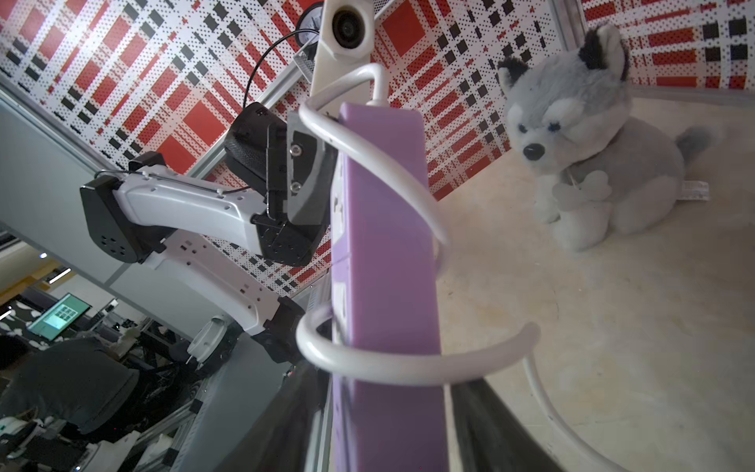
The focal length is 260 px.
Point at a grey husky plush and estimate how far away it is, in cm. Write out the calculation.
Position in the image: (606, 166)
Opposite edges: (580, 48), (641, 230)
Size in pixels = √((641 - 580)² + (230 - 48)²) = 192 px
Actual size ≈ 21.3 cm
Depth = focal length × actual size / size in pixels = 260 × 21.3 / 192 = 28.8 cm
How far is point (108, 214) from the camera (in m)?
0.321
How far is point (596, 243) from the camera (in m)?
0.341
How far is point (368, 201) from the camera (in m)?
0.085
